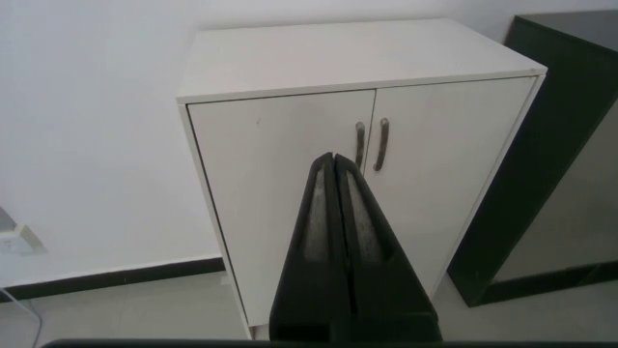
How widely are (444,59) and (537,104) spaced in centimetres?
27.9

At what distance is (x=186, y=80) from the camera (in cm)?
33.5

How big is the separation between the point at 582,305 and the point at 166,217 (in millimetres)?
1086

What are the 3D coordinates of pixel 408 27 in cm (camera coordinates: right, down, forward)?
(16.2, -24.0, 50.6)

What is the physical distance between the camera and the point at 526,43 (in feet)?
1.83

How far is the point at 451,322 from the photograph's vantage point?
809 mm

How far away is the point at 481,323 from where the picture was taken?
807 mm

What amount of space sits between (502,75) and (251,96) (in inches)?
11.35

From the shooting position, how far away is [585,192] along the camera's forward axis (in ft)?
1.88

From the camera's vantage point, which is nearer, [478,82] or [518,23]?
[478,82]

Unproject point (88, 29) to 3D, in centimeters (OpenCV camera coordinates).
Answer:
(-32.7, -22.3, 47.7)

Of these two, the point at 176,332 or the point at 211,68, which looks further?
the point at 176,332

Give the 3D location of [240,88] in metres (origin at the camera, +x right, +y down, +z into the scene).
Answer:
(-0.067, -0.090, 0.320)

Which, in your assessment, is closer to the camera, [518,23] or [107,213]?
[518,23]

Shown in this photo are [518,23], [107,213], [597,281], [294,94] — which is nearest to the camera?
[294,94]

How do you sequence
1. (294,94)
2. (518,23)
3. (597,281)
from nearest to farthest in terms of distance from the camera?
(294,94)
(518,23)
(597,281)

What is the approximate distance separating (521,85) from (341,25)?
27.4 cm

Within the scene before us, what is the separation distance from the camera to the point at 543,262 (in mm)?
734

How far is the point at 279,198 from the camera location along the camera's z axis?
42.2 cm

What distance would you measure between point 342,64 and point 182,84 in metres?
0.18

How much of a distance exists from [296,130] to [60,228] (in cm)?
66.5

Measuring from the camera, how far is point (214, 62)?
1.241 ft

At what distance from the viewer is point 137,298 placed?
2.764ft
